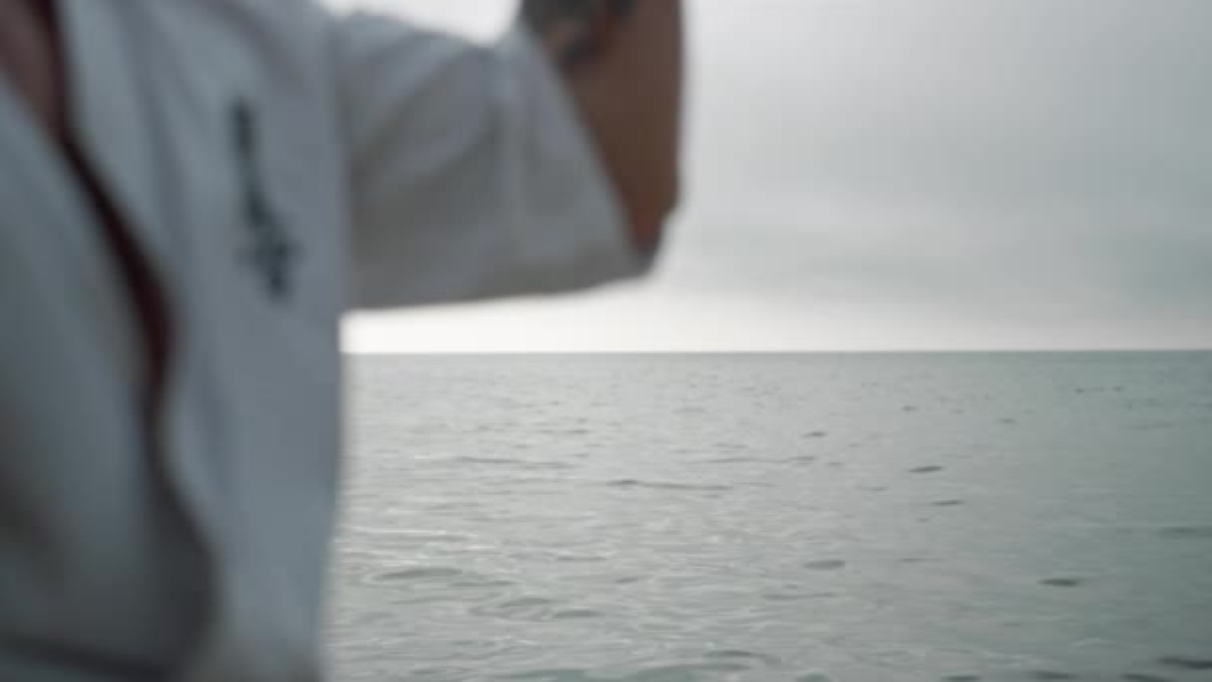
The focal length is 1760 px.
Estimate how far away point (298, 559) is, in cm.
134.2
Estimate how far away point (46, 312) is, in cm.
132.3
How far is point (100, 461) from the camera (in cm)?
132.8
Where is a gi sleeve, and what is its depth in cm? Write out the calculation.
Position in the image: (469, 170)
Edge pixels: (341, 18), (581, 286)
Span in pixels = √((581 − 341)² + (286 − 18)²) = 360 px
Physical span ≈ 28.0 cm
Distance = focal length × physical span ÷ span in pixels = 1760 × 28.0 ÷ 360 = 136.9 cm
